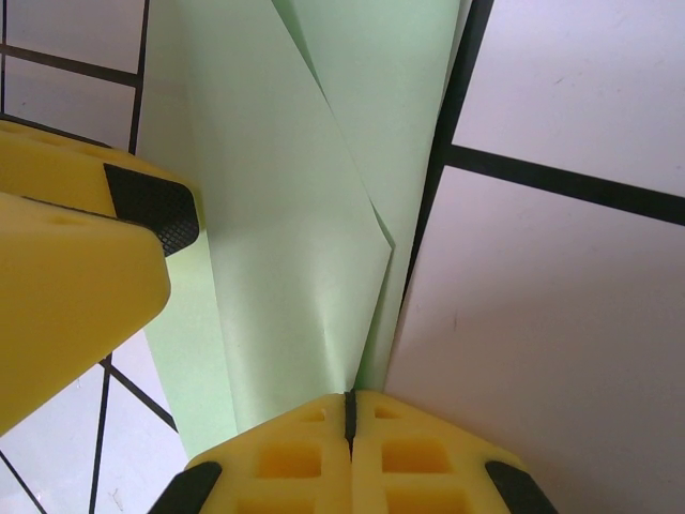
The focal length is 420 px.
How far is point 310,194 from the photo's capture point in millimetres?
97

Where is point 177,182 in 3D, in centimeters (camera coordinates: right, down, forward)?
(-4.7, -2.2, 11.9)

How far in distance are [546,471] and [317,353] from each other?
5.2 cm

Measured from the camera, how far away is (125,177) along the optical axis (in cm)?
10.5

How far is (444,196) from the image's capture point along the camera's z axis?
3.16 inches

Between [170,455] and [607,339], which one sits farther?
[170,455]

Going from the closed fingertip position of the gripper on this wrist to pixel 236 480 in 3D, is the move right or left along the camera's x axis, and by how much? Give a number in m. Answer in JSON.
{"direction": "left", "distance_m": 0.017}

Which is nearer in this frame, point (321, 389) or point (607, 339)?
point (607, 339)

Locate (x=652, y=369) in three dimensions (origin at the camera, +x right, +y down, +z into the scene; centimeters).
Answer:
(4.8, 1.7, 6.5)

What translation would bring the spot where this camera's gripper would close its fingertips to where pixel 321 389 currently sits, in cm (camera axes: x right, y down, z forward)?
(-0.7, -0.4, 0.7)

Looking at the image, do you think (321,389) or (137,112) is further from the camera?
(137,112)

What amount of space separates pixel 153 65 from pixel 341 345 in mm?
99

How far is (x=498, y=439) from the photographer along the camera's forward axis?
0.079 m

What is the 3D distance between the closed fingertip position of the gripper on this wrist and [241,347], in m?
0.038

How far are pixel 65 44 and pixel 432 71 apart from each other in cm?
14.1

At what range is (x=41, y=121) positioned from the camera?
165 millimetres

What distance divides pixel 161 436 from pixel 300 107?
0.376ft

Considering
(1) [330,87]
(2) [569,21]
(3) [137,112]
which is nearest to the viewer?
(2) [569,21]

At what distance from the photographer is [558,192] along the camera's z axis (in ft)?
0.229

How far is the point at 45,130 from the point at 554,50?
0.417ft

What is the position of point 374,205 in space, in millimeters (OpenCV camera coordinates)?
(7, -12, 88)

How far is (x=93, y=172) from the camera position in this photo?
0.103 meters

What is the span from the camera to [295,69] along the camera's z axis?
0.096 meters

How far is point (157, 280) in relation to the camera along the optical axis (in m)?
0.076

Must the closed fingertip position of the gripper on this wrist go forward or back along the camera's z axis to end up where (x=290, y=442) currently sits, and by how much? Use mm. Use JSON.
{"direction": "back", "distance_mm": 23}

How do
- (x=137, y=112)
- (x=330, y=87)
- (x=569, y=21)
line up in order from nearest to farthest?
(x=569, y=21) → (x=330, y=87) → (x=137, y=112)
